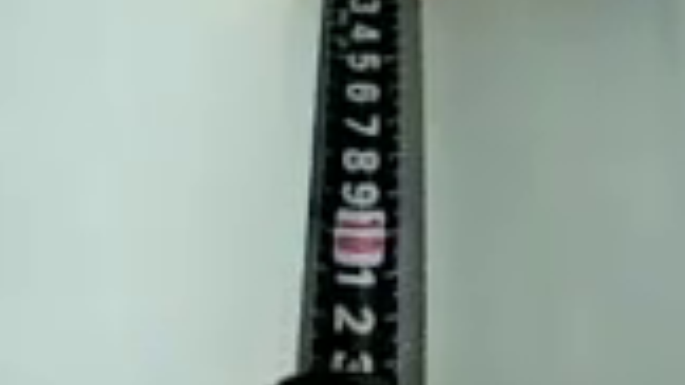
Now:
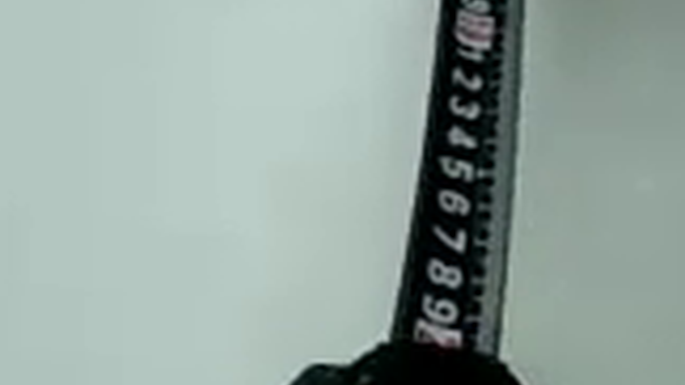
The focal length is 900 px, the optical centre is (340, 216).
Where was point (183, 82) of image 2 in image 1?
[49, 95]
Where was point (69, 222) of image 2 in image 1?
out of view
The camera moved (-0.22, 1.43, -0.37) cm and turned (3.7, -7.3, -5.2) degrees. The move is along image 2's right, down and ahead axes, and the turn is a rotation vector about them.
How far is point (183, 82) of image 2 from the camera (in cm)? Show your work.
Match in image 1: (49, 95)
Lens distortion: too large to triangulate
Depth ≈ 24.6 cm
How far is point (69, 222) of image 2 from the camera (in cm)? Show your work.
Match in image 1: out of view, so can't triangulate
Depth ≈ 21.7 cm
